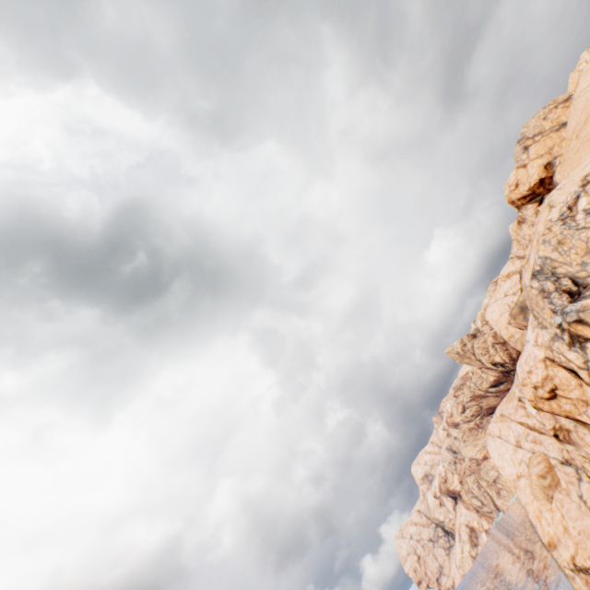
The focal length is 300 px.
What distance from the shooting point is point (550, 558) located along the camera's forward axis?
59.3 meters

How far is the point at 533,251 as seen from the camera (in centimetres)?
2520

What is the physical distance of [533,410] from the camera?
1214 inches

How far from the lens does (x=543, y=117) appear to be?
134ft

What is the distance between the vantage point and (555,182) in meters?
37.5

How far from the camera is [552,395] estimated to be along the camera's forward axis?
2516cm

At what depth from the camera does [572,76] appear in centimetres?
4494

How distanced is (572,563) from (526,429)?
15125mm

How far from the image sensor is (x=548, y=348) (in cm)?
2377

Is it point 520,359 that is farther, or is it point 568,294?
point 520,359

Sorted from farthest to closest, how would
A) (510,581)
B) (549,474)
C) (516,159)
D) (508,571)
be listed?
(508,571), (510,581), (516,159), (549,474)

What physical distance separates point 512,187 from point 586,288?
28.3m

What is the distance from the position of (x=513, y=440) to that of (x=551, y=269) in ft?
105

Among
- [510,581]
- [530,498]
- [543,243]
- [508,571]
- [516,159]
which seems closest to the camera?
[543,243]

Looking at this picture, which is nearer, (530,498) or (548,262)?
(548,262)

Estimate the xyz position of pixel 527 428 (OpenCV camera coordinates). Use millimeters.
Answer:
(30502, 17456, 38656)

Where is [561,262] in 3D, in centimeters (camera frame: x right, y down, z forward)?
(2003, -246, 2214)

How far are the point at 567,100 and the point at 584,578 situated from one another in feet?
190

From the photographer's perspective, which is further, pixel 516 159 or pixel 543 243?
pixel 516 159

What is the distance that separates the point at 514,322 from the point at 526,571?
69375mm

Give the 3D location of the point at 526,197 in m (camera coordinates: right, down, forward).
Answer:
(32.37, -13.58, 41.19)

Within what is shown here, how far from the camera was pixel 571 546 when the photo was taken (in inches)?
1414

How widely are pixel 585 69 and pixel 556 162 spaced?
10.2 meters
